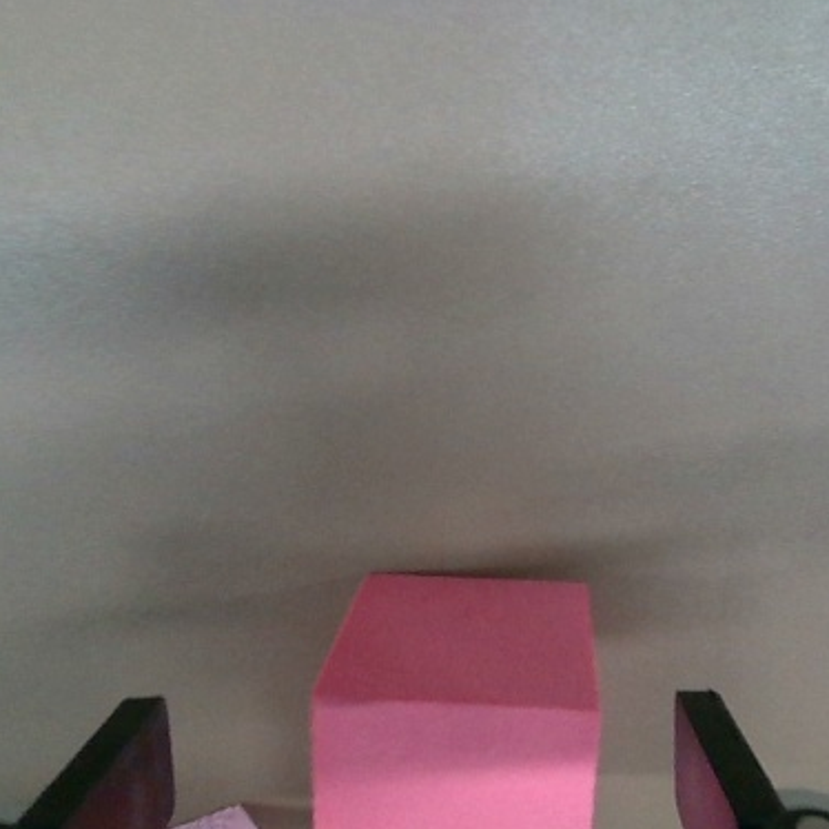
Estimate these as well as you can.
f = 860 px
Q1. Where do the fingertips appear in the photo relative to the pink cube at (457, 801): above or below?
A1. The fingertips appear above the pink cube at (457, 801) in the photo.

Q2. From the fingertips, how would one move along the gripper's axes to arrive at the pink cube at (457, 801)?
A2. That's 6 mm to the right, 24 mm down and 7 mm forward.

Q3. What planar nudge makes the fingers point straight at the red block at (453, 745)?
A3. 5 mm to the right and 11 mm down.

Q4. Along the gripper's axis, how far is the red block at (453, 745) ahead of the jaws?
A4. I'd say 6 mm.

